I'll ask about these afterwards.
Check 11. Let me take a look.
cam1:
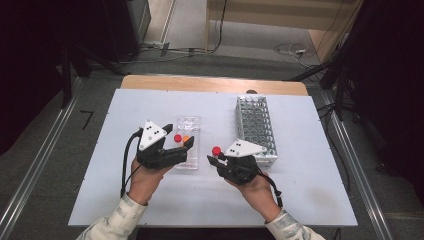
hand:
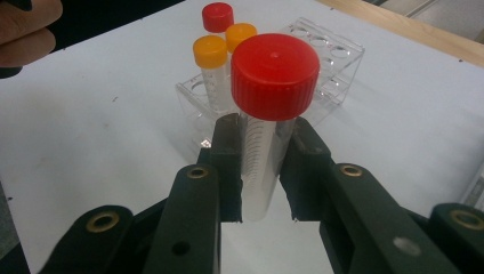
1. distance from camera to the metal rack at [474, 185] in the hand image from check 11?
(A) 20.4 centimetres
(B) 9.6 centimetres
(A)
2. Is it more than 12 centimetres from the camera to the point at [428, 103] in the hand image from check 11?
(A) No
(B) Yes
(B)
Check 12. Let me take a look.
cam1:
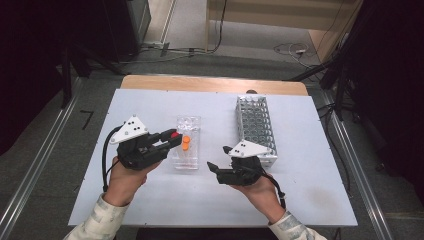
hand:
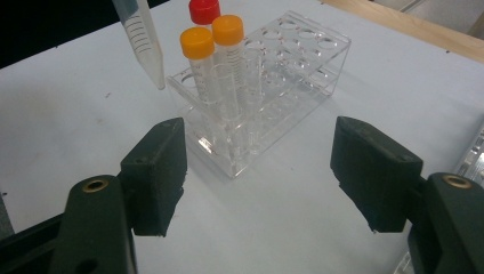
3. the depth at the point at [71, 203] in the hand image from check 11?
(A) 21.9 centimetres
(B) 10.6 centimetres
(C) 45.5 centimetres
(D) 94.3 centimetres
(A)
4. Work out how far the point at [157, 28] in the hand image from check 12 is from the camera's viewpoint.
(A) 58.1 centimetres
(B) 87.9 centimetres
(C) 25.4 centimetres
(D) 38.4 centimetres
(D)
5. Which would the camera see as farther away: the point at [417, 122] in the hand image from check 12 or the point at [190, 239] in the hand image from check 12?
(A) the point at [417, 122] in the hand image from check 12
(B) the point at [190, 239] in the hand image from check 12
(A)
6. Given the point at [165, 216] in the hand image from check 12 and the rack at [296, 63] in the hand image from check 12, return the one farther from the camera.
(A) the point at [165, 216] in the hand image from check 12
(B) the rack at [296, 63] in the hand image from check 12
(B)
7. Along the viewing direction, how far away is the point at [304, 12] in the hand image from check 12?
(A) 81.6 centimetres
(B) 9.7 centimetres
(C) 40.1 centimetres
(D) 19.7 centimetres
(C)
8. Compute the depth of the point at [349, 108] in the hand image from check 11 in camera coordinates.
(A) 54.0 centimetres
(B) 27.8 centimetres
(B)
